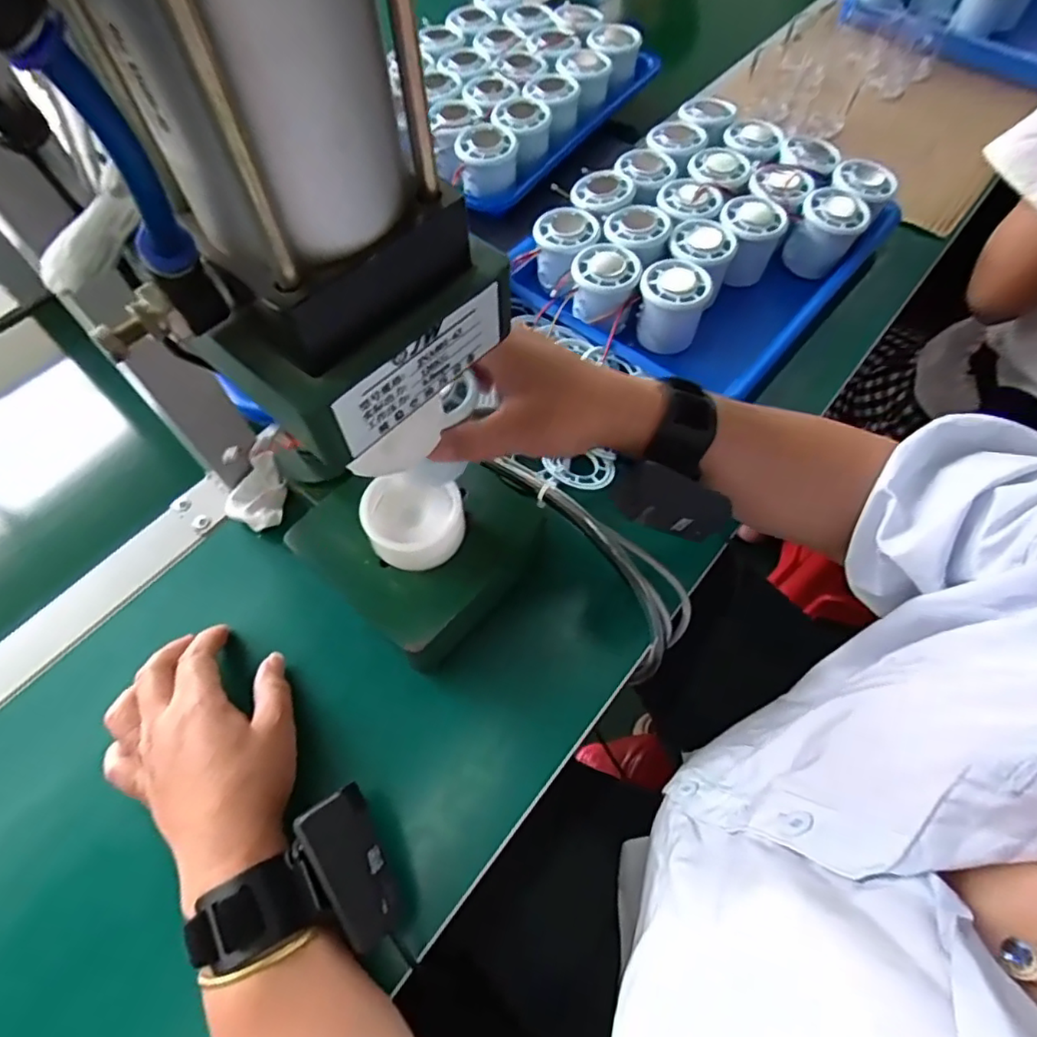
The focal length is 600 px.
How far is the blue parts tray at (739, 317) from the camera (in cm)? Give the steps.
Opposite edges: (510, 256), (900, 223)
Actual size ≈ 35.2 cm
Size in pixels = √((900 - 510)² + (256 - 223)²) = 391 px
Distance from the camera = focal length × actual size / size in pixels = 600 × 35.2 / 391 = 54.0 cm
